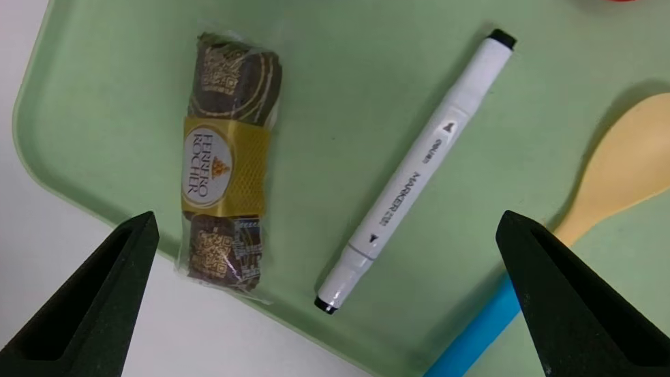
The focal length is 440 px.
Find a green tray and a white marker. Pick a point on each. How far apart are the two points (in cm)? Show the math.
Green tray: pixel (376, 52), depth ~ 21.2 cm
White marker: pixel (461, 103), depth ~ 19.8 cm
Offset across the image ~ 4.6 cm
Depth offset = 21.2 - 19.8 = 1.4 cm
Total distance = sqrt(offset across the image**2 + depth offset**2) = sqrt(4.6**2 + 1.4**2) = 4.8 cm
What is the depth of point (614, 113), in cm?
20.3
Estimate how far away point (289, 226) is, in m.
0.236
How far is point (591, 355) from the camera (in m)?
0.078
